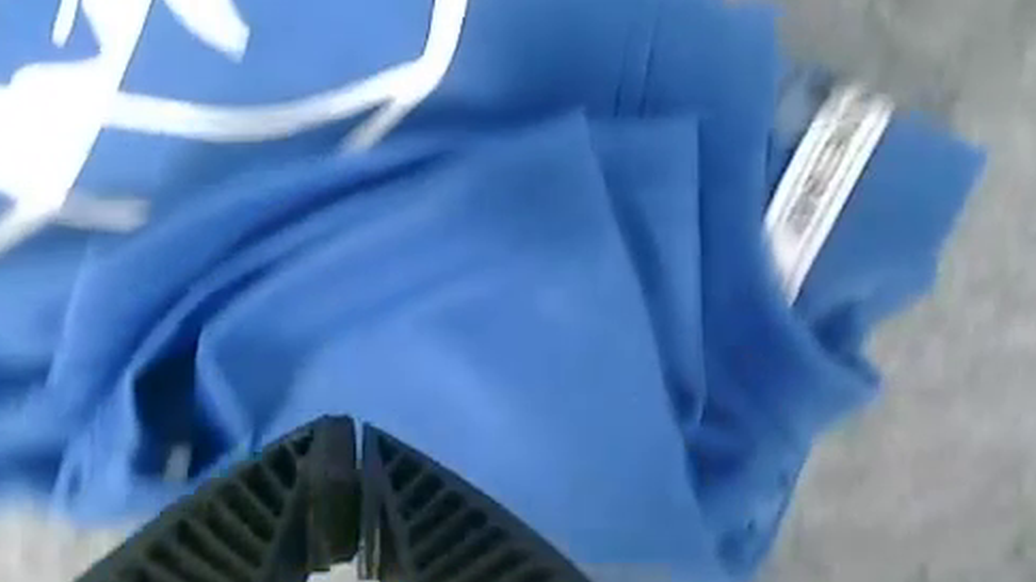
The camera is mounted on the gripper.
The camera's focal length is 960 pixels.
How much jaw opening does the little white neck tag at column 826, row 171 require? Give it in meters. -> 0.013
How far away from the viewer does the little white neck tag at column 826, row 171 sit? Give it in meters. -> 0.173
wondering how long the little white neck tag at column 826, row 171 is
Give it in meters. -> 0.035
